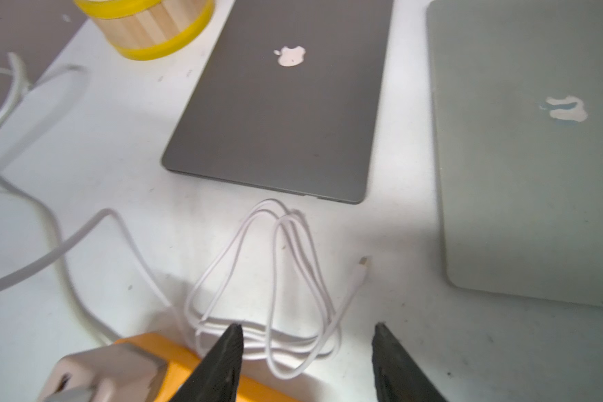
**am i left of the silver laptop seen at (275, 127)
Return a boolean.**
false

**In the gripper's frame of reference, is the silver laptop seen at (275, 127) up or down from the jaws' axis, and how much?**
up: 1.9 in

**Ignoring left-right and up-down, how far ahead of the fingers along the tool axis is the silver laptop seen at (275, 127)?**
7.2 in

